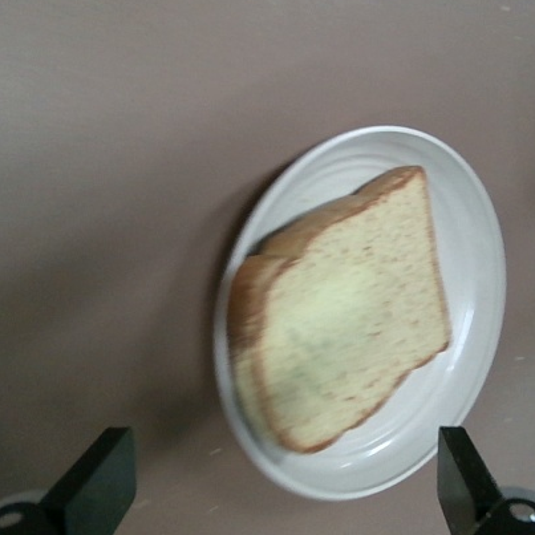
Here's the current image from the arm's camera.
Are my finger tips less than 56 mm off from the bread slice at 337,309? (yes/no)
no
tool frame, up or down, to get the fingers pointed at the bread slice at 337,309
up
